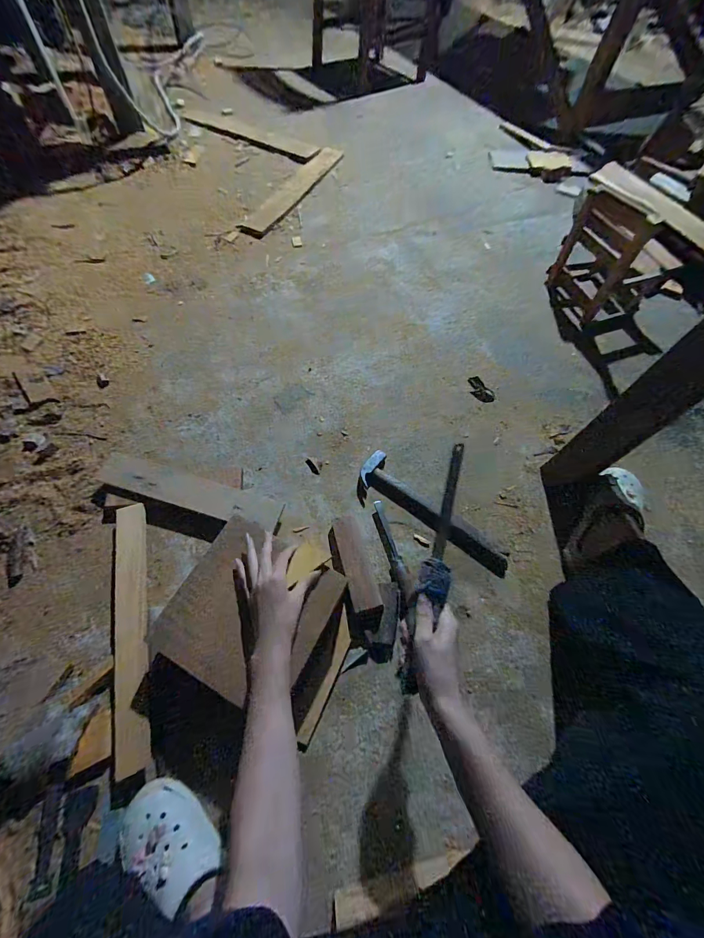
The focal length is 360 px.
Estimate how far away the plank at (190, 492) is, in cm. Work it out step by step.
Opposite edges: (102, 467), (279, 520)
Actual size across the view ≈ 36.5 cm
Size in pixels = √((279 - 102)² + (520 - 467)²) = 185 px
Depth = focal length × actual size / size in pixels = 360 × 36.5 / 185 = 71.0 cm
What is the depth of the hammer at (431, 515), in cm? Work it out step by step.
Opposite edges: (364, 462), (501, 578)
Actual size across the view ≈ 36.2 cm
Size in pixels = √((501 - 364)² + (578 - 462)²) = 180 px
Depth = focal length × actual size / size in pixels = 360 × 36.2 / 180 = 72.4 cm
